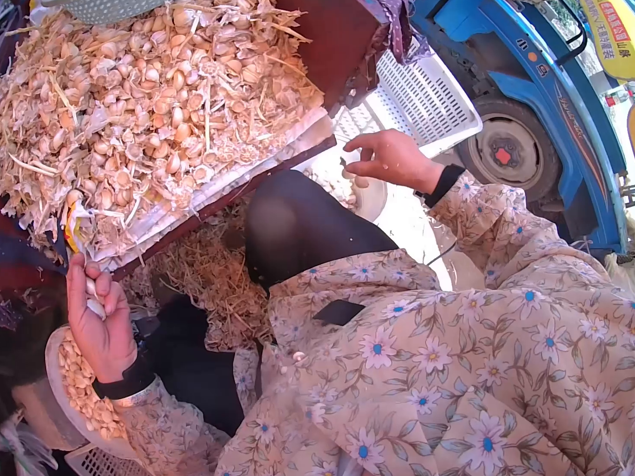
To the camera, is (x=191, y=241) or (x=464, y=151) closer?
(x=191, y=241)

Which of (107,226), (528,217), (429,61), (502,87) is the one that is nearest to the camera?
(528,217)

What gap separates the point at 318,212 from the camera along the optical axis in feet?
1.148

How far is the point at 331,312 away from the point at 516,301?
0.238m

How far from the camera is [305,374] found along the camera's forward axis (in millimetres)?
209

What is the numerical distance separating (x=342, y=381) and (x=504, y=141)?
99.0cm

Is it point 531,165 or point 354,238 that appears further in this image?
point 531,165

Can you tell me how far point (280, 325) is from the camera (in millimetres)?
379

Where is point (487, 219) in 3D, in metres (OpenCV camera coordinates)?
(0.196, -0.022, 0.260)

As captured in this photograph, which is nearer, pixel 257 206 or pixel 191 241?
pixel 257 206

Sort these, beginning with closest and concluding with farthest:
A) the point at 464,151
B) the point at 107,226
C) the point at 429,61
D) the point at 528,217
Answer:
the point at 528,217, the point at 107,226, the point at 429,61, the point at 464,151

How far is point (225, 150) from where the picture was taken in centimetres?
33.6

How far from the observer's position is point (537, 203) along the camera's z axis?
1.098 m

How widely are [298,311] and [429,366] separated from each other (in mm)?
237

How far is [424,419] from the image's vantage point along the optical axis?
0.122 m

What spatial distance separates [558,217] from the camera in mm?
1081

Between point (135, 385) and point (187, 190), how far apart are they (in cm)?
24.7

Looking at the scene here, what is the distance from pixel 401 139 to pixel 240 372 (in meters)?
0.396

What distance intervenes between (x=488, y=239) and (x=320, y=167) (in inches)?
20.51

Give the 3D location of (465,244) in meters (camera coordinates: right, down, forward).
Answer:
(0.185, 0.008, 0.295)

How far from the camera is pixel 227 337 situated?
1.966ft

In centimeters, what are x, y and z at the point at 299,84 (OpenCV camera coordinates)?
(-3.0, -23.5, 35.7)

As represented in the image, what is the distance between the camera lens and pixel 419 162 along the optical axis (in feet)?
1.033
